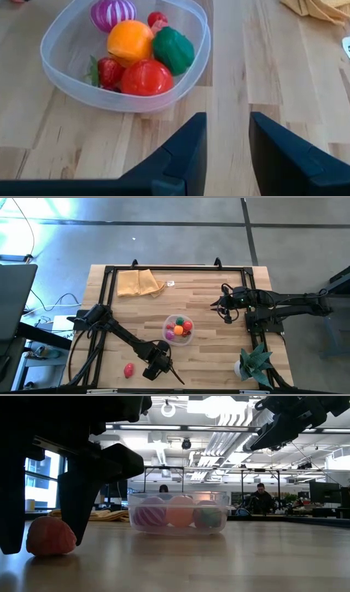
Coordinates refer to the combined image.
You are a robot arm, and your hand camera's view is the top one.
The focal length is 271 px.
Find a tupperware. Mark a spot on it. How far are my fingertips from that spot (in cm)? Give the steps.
Where the fingertips would meet: pixel (231, 124), depth ~ 10.9 cm
Tupperware: pixel (67, 80), depth ~ 27.4 cm
Forward = object depth - fingertip depth = 27.4 - 10.9 = 16.5 cm
Right of the fingertips ~ -15.1 cm
Down from the fingertips ~ -1.6 cm
Distance = sqrt(forward**2 + right**2 + down**2) = sqrt(16.5**2 + (-15.1)**2 + (-1.6)**2) = 22.4 cm
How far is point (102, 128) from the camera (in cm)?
28.4
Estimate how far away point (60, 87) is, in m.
0.285
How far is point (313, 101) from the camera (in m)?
0.338
